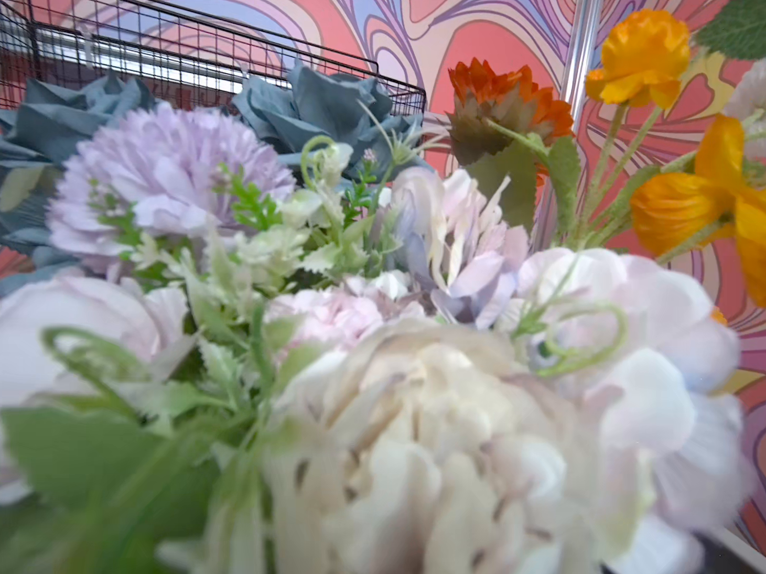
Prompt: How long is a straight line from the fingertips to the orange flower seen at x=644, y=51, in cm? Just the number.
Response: 18.9

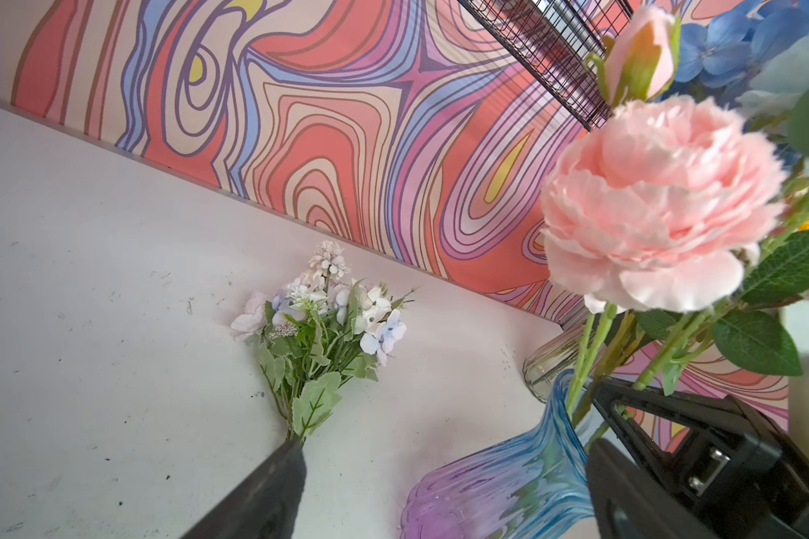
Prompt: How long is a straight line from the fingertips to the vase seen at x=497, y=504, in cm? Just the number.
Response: 19.8

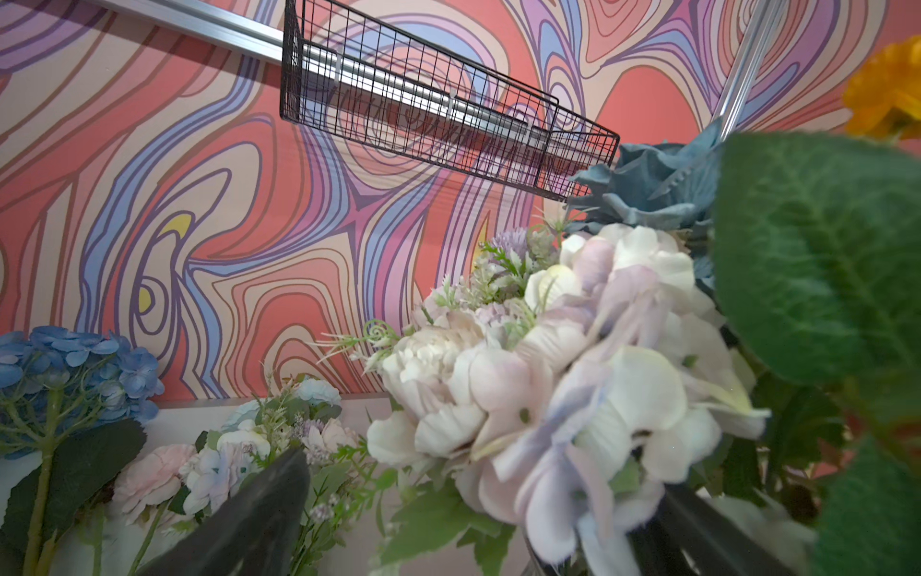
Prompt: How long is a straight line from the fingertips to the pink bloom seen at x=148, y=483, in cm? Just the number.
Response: 39.1

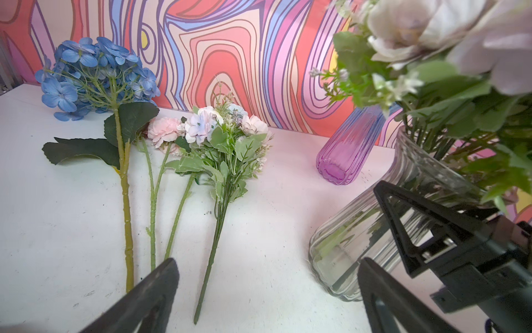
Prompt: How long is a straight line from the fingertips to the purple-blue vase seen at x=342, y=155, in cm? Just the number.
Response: 37.9

